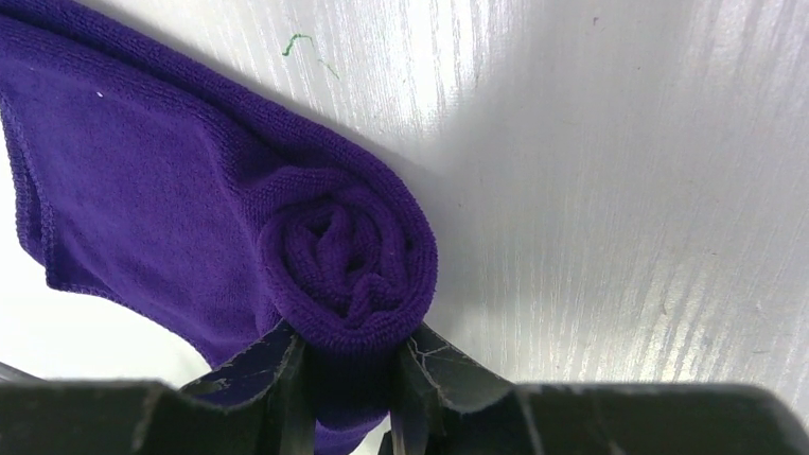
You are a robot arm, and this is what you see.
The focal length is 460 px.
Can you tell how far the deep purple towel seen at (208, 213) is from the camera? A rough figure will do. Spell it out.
One hundred sixty-seven millimetres.
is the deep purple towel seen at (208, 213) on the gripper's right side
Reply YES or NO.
NO.
